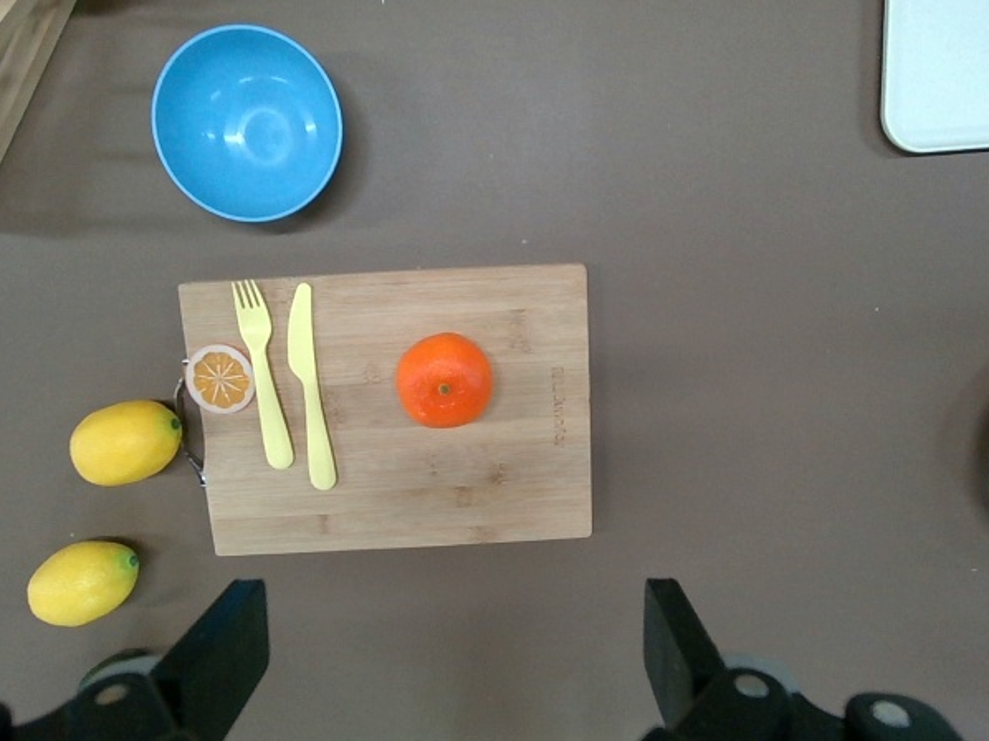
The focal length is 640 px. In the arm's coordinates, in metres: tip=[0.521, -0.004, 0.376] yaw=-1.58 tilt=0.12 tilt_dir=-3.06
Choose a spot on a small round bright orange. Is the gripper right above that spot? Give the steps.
Small round bright orange: pixel (447, 372)
Where the gripper would land: (480, 332)
Offset right in the picture ≈ -0.024 m
Offset up in the picture ≈ -0.019 m
Picture right, in the arm's axes = (cos(yaw), sin(yaw)) = (cos(-1.58), sin(-1.58)) = (-0.009, -1.000)
Picture up, in the arm's axes = (-sin(yaw), cos(yaw)) = (1.000, -0.009)
Move = offset right · picture right + offset up · picture up = -0.024 · (-0.009, -1.000) + (-0.019) · (1.000, -0.009) = (-0.019, 0.024) m
Target = tip + move = (0.521, -0.004) + (-0.019, 0.024) = (0.502, 0.020) m
Distance to move = √((-0.019)² + 0.024²) = 0.031 m
Lined up (within 0.02 m)? 0.031 ≥ 0.02, so no
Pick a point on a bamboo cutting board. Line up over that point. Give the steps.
Bamboo cutting board: pixel (505, 477)
Where the gripper would land: (480, 332)
Offset right in the picture ≈ 0.018 m
Offset up in the picture ≈ -0.125 m
Picture right, in the arm's axes = (cos(yaw), sin(yaw)) = (cos(-1.58), sin(-1.58)) = (-0.009, -1.000)
Picture up, in the arm's axes = (-sin(yaw), cos(yaw)) = (1.000, -0.009)
Move = offset right · picture right + offset up · picture up = 0.018 · (-0.009, -1.000) + (-0.125) · (1.000, -0.009) = (-0.125, -0.017) m
Target = tip + move = (0.521, -0.004) + (-0.125, -0.017) = (0.396, -0.021) m
Distance to move = √((-0.125)² + (-0.017)²) = 0.126 m
Already lined up (within 0.02 m)? 0.126 ≥ 0.02, so no
